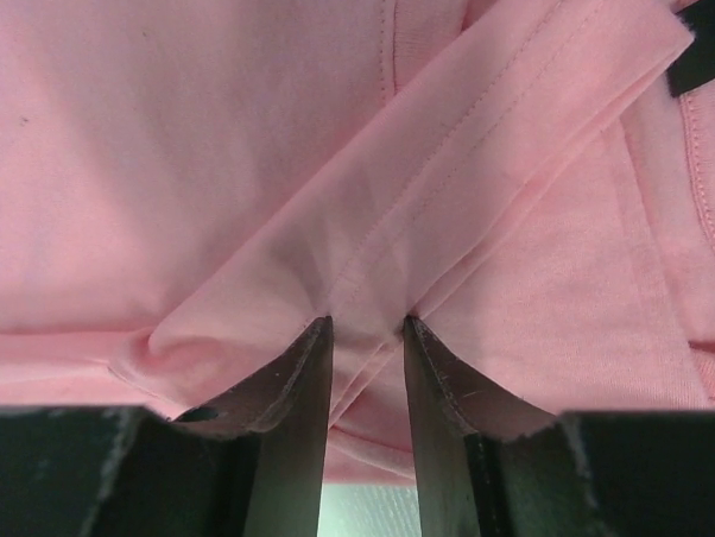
Input: Camera-to-pixel (101,259) range? In cm, please. Return JSON.
Output: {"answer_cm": 17.3}
Input: What's the length of the vector from pixel (170,197) to pixel (683,90)? In cm, please. Return JSON.
Output: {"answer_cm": 14.6}
Input: How far away from the viewer does pixel (489,405) sit? In cm, please. Return JSON.
Output: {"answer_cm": 7.6}
Input: Which is closer to where the photo was taken from, pixel (525,153) or pixel (170,197)? Return JSON.
Output: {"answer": "pixel (525,153)"}
